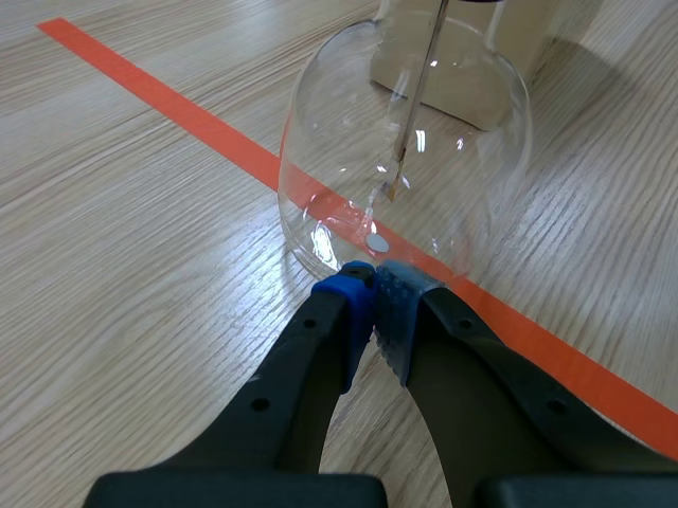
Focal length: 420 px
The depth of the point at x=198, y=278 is 0.18 meters.
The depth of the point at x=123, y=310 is 0.17 meters.
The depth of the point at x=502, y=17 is 0.22 meters.
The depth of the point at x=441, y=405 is 0.09 meters.
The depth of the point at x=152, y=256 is 0.19 meters.
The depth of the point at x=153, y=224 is 0.20 meters.
